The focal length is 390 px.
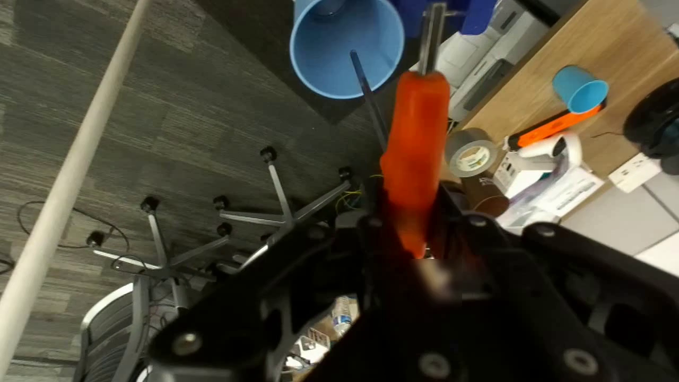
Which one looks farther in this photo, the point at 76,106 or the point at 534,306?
the point at 76,106

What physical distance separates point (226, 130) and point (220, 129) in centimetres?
2.2

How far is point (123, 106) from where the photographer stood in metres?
1.512

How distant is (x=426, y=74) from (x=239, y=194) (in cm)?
184.7

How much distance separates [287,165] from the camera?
1810 mm

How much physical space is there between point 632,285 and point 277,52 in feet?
1.335

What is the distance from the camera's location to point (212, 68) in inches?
56.60

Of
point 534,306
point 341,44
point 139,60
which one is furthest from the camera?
point 139,60

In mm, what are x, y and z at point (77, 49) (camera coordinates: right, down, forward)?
(-897, -490, 1329)

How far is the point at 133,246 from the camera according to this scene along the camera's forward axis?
6.905 feet

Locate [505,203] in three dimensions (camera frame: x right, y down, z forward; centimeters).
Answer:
(38.7, 2.5, 91.6)

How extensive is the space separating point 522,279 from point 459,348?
0.025 meters

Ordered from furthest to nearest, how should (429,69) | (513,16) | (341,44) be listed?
(513,16)
(341,44)
(429,69)

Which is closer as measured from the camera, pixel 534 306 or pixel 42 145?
pixel 534 306

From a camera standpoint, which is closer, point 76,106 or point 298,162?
point 76,106

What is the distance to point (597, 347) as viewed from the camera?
0.230ft

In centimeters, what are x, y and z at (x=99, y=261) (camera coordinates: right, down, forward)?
(-137.1, 39.3, 221.4)

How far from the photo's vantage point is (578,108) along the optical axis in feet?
2.659

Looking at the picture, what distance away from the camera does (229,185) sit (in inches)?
73.19

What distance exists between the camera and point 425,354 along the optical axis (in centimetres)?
6.8

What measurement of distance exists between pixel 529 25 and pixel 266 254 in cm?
128.6

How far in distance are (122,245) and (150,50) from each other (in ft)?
3.809

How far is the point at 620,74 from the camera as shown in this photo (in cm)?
85.2
